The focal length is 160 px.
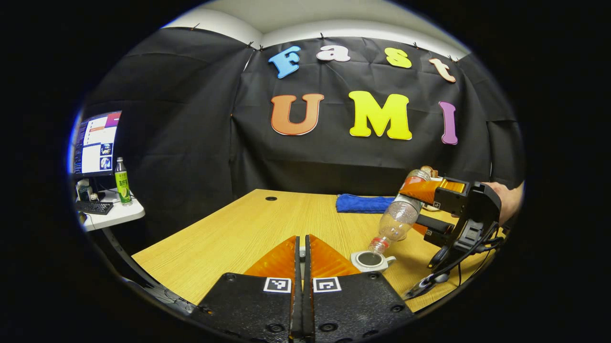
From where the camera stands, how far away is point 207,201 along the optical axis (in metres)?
0.70

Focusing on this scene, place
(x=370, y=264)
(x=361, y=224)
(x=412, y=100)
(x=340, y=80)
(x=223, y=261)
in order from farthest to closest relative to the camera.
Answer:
(x=340, y=80)
(x=412, y=100)
(x=361, y=224)
(x=223, y=261)
(x=370, y=264)

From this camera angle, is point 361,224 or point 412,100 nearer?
point 361,224

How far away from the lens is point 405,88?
1.959 feet

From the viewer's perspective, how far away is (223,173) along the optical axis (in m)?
0.79

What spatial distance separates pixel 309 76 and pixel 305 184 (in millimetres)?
752

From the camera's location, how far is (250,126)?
815 mm

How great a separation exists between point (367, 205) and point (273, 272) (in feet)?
1.72

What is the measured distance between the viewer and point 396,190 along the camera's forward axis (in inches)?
26.99

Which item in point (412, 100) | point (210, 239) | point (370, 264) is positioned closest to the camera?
point (370, 264)

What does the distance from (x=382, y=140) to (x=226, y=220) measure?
768 millimetres

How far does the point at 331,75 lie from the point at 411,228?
0.96m

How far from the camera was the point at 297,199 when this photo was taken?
25.61 inches

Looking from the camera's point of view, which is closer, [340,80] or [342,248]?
[342,248]

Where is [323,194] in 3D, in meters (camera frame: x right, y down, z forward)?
(0.098, 0.127, 0.787)

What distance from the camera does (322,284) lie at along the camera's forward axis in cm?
6.1

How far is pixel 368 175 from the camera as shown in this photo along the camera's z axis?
0.71 m

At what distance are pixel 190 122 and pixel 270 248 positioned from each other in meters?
0.77

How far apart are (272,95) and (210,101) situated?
386 millimetres

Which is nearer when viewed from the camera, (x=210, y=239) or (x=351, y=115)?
(x=210, y=239)

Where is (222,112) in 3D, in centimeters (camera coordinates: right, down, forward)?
(-49.5, -41.7, 74.3)

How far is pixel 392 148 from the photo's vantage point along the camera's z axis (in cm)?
66.4

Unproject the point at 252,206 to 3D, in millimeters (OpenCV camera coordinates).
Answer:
(-195, 142, 529)
